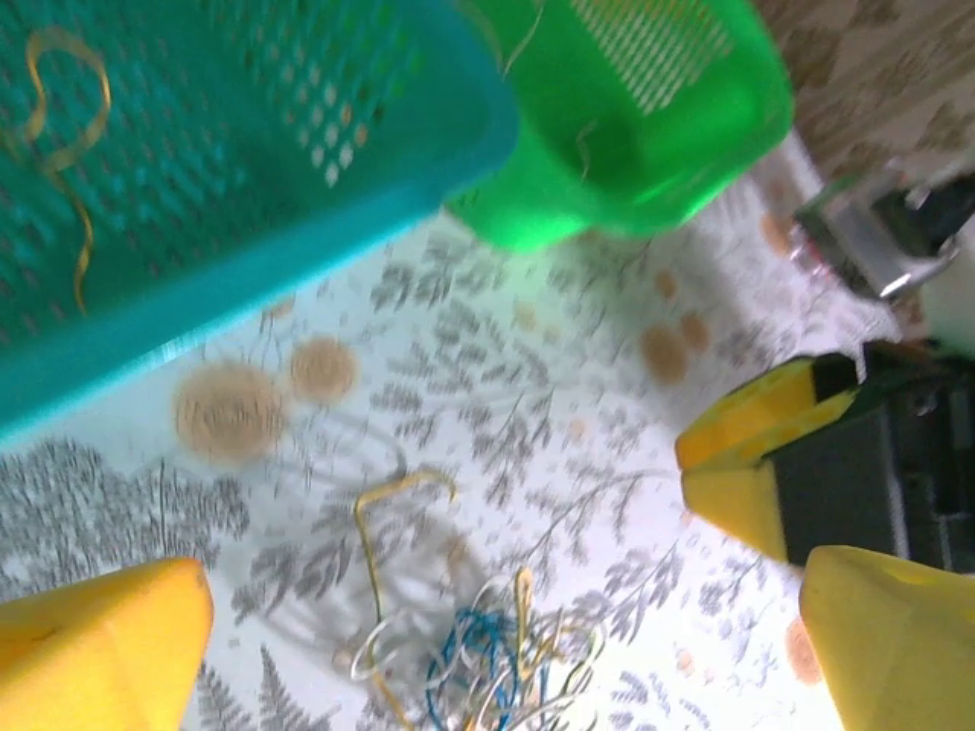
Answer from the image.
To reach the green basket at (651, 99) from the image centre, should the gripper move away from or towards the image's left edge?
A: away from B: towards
A
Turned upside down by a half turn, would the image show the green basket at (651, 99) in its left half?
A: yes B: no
A
